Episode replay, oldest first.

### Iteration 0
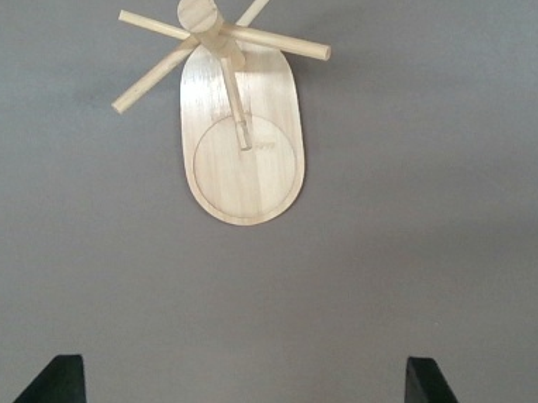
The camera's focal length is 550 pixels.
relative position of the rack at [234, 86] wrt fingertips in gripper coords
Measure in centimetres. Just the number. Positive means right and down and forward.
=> -2.8, -11.8, 31.2

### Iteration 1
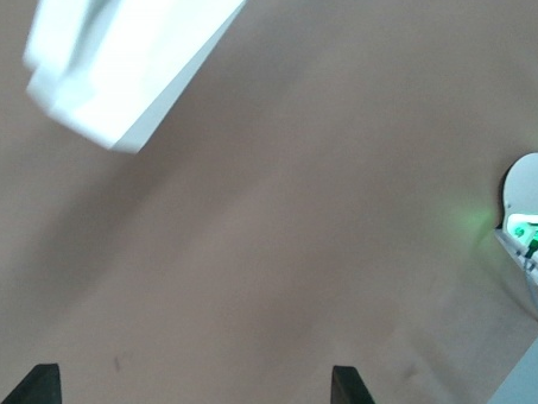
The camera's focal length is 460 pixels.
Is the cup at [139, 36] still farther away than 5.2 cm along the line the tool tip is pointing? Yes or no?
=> Yes.
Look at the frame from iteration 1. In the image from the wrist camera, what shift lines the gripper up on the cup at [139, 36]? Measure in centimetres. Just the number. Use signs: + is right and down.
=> -3.7, -15.5

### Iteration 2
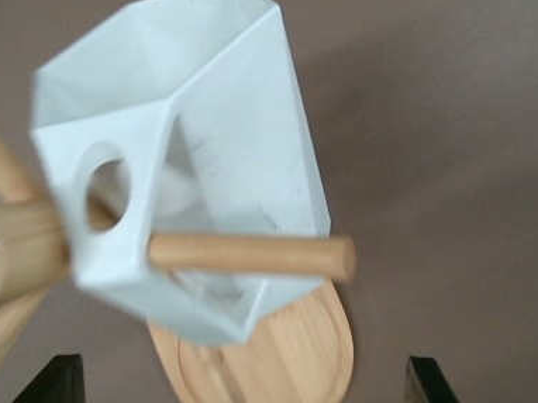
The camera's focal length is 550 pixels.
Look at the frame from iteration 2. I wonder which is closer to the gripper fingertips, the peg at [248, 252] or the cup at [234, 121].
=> peg
